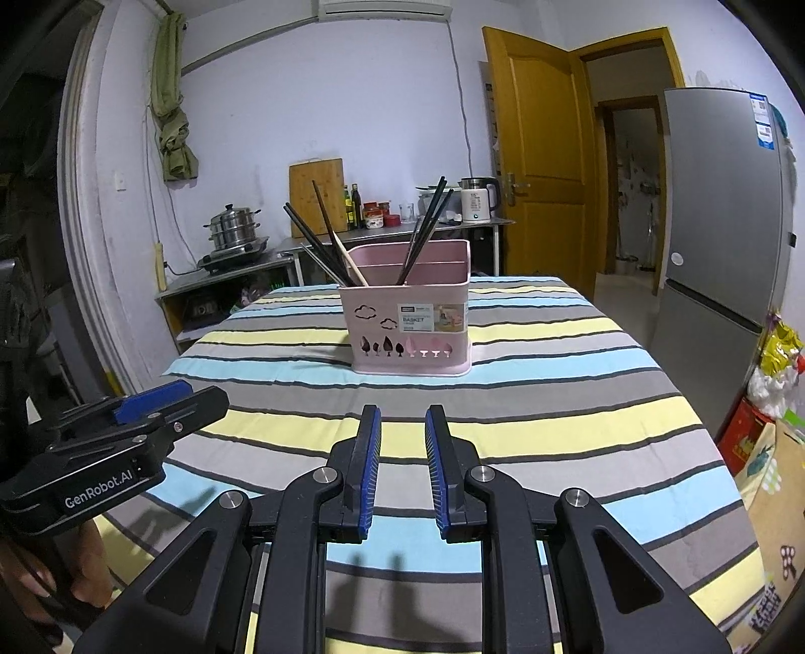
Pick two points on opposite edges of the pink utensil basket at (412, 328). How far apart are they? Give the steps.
Actual size: about 13.7 cm
Edges: (343, 309), (466, 307)
Size in the image = sqrt((466 - 343)^2 + (309 - 307)^2) = 123 px
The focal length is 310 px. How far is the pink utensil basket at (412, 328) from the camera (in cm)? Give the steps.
Distance from the camera = focal length * actual size / size in the image = 310 * 13.7 / 123 = 34.5 cm
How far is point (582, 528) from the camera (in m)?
0.053
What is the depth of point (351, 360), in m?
0.405
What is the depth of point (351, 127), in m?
1.473
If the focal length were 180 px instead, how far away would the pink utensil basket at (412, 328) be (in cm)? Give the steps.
Distance from the camera = focal length * actual size / size in the image = 180 * 13.7 / 123 = 20.0 cm
